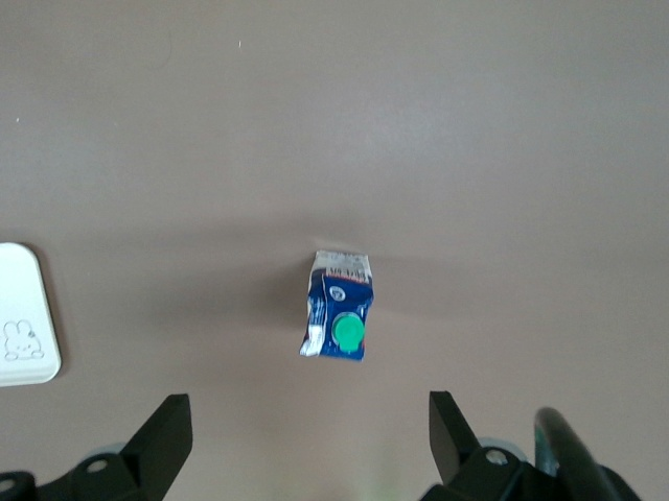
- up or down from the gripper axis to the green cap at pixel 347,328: Down.
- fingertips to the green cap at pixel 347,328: 9.4 in.
